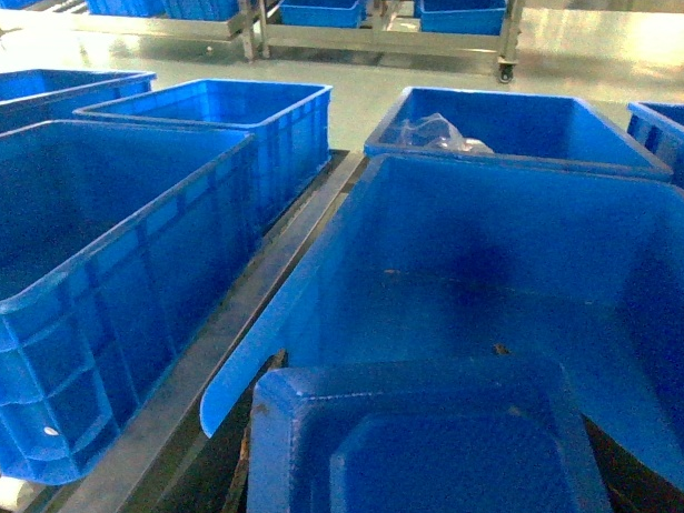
Of pixel (x=284, y=260) and the blue bin @ (x=316, y=271), the camera is farther from pixel (x=284, y=260).
The z-distance from the camera to pixel (x=120, y=433) is 0.358 metres.
From the lens, pixel (x=438, y=297) is about 0.547 metres away.
